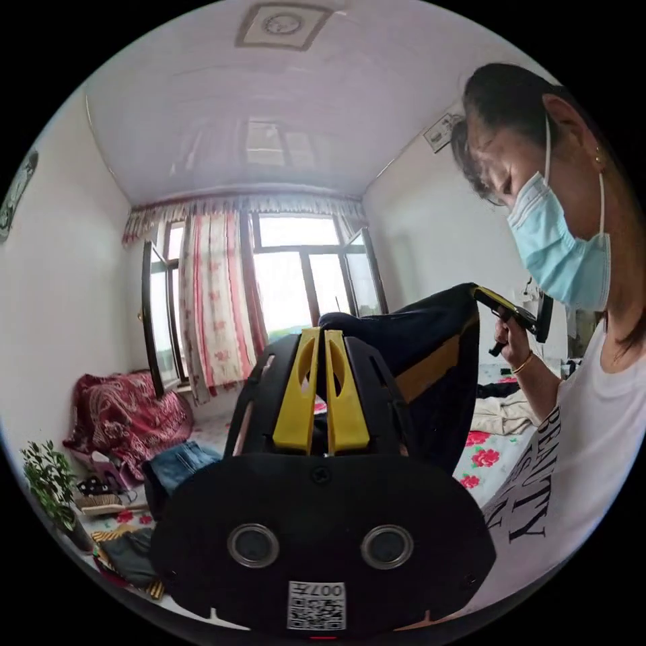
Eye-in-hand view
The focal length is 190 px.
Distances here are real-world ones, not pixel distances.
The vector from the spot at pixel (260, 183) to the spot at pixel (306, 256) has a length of 136 cm.
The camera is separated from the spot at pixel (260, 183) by 223 cm.
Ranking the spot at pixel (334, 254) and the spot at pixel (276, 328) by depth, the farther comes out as the spot at pixel (334, 254).
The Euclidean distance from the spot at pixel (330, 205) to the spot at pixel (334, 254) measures 86 cm.
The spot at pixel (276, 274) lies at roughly 261 cm from the camera.
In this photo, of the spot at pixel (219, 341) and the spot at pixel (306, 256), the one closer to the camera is the spot at pixel (219, 341).
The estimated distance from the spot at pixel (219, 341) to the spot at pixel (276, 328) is 79 cm.
